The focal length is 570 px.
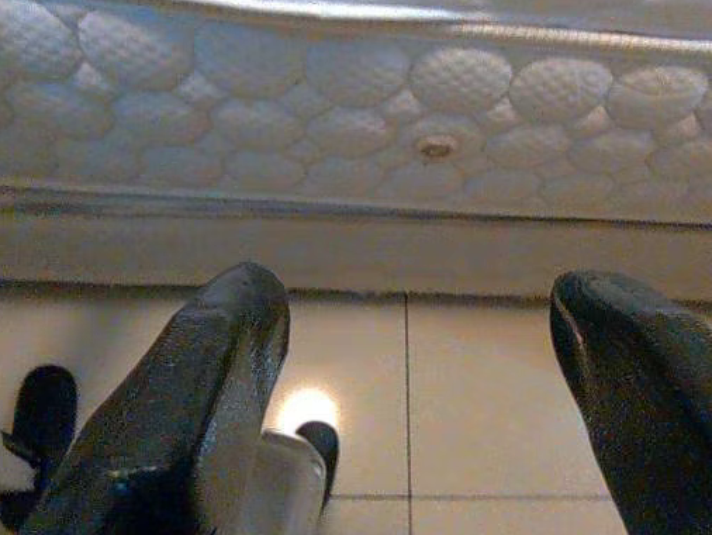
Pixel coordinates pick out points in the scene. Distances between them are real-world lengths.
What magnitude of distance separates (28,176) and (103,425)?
0.490 m

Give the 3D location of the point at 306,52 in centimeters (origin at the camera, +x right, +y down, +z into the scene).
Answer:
(-3.0, -12.8, 33.5)

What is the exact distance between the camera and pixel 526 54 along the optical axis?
33.1cm

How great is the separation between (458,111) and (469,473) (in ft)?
1.554

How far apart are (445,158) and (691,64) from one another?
0.561ft

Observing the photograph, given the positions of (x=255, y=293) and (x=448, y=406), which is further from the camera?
(x=448, y=406)

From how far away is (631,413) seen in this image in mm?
76

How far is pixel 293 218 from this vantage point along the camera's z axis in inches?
20.93

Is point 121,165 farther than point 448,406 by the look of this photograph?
No

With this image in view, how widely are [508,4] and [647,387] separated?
28.3cm

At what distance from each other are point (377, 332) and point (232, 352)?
661 mm

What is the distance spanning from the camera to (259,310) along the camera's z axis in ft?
0.281

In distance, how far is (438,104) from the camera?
372mm

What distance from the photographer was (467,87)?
0.357m

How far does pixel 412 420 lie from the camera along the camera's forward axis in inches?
27.51

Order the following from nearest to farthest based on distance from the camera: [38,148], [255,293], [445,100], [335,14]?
1. [255,293]
2. [335,14]
3. [445,100]
4. [38,148]

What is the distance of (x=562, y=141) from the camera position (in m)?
0.401

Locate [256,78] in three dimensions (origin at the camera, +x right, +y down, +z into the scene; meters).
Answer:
(-0.063, -0.119, 0.357)

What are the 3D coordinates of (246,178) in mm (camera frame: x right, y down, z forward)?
(-90, -73, 465)

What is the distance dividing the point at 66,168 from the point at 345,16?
11.08 inches

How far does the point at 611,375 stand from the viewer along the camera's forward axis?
8.0 cm

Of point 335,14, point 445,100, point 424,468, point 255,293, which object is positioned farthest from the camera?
point 424,468

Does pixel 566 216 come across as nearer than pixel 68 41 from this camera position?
No
